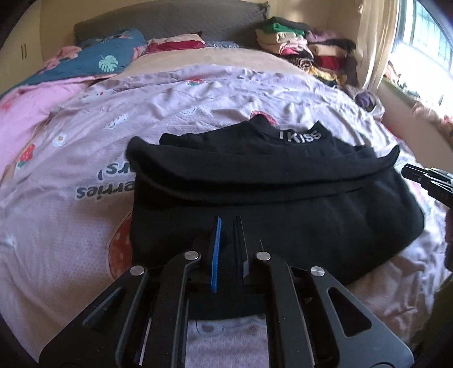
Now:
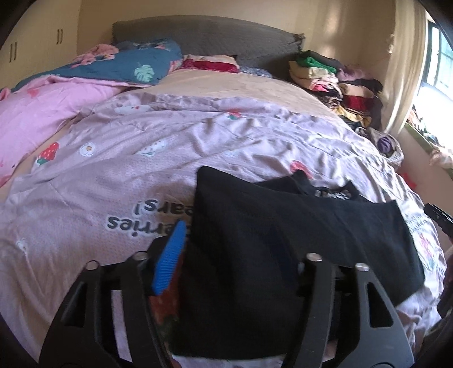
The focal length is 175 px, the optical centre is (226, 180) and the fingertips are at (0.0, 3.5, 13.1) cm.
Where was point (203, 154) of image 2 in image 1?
[162, 117]
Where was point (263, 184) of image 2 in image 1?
[218, 131]
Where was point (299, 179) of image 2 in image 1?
[259, 122]
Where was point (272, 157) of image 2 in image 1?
[231, 109]
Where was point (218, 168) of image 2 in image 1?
[175, 126]
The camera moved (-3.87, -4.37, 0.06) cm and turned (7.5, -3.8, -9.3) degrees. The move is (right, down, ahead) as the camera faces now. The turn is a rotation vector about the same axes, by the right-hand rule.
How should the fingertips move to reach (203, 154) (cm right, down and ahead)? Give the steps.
Same point in image 1: (162, 117)
Lens distortion: too large to triangulate
Estimated depth: about 30.5 cm
Right of the camera: about -4.0 cm
Down from the camera: about -4.7 cm
From the fingertips = (right, down, depth) - fingertips = (-4.0, -4.7, 30.5) - (0.0, 3.5, 13.1) = (-4.0, -8.2, 17.4) cm
Between the fingers? no
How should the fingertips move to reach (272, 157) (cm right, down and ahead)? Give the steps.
Same point in image 1: (231, 109)
Lens distortion: small
Without the rotation = (231, 109) rotated by (-7.5, 3.8, 9.3) degrees = (251, 137)
Parallax in x = 251 - 272 = -21 px
Pixels from centre = 251 - 226 = 25 px
Depth = (focal length * move right - pixels from centre * move ahead) / parallax = (175 * (-3.87) - 25 * 0.06) / (-21) = (-677.25 - 1.5) / (-21) = -678.75 / (-21) = 32.3 cm
Right of the camera: about 8.8 cm
Down from the camera: about -4.3 cm
From the fingertips = (right, down, depth) - fingertips = (8.8, -4.3, 32.3) - (0.0, 3.5, 13.1) = (8.8, -7.8, 19.2) cm
Between the fingers? no
